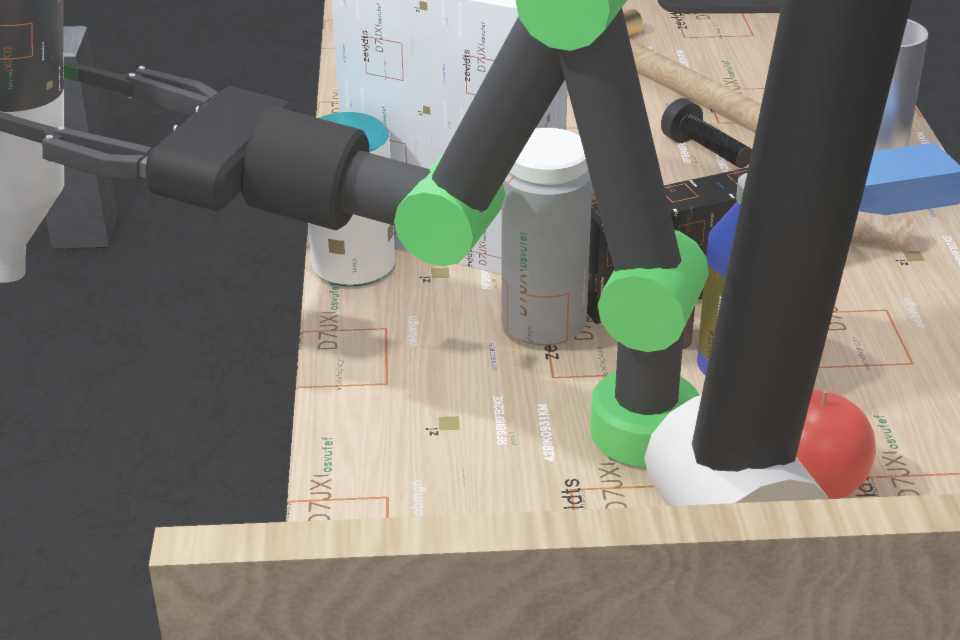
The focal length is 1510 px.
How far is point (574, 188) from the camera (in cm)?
103.7
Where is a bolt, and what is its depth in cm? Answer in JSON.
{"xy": [693, 127], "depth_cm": 134.0}
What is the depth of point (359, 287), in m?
1.18
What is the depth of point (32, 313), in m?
2.35
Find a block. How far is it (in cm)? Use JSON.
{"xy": [911, 180], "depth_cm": 124.7}
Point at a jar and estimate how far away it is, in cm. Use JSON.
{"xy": [546, 239], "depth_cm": 105.3}
